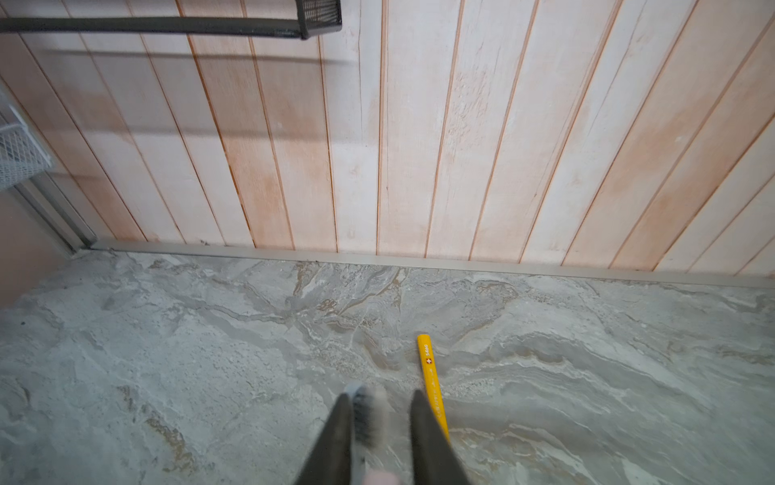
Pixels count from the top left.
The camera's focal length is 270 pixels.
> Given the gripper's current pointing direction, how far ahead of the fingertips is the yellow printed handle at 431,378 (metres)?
0.117 metres
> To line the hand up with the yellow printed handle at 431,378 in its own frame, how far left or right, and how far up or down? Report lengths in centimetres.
right: 4.9 centimetres and down: 13.4 centimetres
